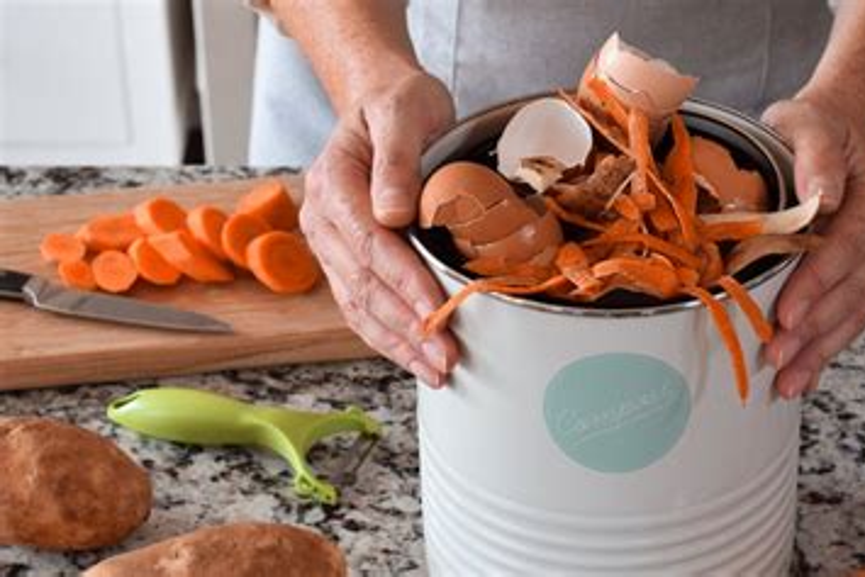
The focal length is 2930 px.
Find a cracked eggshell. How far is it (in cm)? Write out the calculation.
Position in the image: (642, 79)
Opposite edges: (598, 52), (681, 103)
Apparent size = √((681 − 598)² + (103 − 52)²) = 97 px
Physical size ≈ 4.1 cm
Depth = focal length × physical size ÷ apparent size = 2930 × 4.1 ÷ 97 = 123.8 cm
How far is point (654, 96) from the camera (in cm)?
124.2
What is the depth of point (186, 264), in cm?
159.2
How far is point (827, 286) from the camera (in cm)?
128.2
